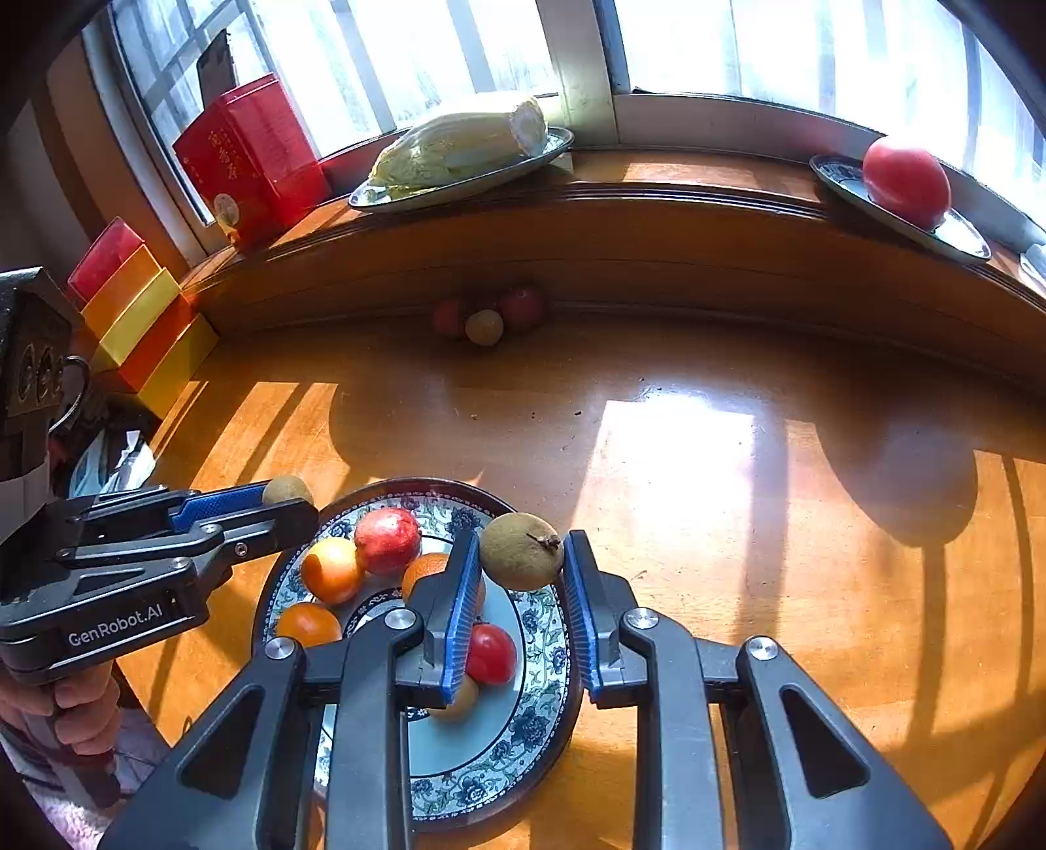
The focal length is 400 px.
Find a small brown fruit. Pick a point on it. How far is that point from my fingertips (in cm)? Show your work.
Where the fingertips would meet: at (527, 549), depth: about 12.9 cm
Small brown fruit: at (521, 550), depth: about 11.1 cm
Forward = object depth - fingertip depth = 11.1 - 12.9 = -1.8 cm
Right of the fingertips: about -0.2 cm
Down from the fingertips: about -0.5 cm
Distance = sqrt(forward^2 + right^2 + down^2) = sqrt((-1.8)^2 + (-0.2)^2 + (-0.5)^2) = 1.9 cm
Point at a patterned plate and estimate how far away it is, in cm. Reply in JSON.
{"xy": [470, 768], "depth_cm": 12.6}
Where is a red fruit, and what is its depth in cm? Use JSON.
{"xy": [386, 538], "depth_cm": 17.2}
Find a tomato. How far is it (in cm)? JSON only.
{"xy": [491, 650], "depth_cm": 14.2}
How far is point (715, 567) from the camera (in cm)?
16.4
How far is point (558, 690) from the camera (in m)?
0.137
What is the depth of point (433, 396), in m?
0.266
